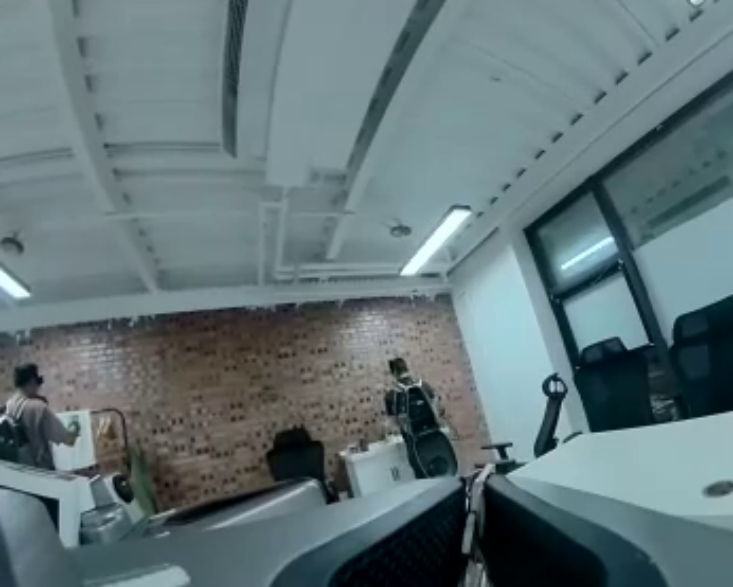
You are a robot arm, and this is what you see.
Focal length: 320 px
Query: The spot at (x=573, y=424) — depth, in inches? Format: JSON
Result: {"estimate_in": 92.6}
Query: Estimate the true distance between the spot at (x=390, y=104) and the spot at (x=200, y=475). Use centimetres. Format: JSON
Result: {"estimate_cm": 333.0}
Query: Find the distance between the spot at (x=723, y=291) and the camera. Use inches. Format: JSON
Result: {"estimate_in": 52.3}
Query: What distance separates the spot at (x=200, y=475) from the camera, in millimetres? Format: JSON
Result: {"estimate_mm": 2714}
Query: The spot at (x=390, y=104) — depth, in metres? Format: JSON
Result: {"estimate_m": 1.785}
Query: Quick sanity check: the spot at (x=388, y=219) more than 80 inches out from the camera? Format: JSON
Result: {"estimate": true}
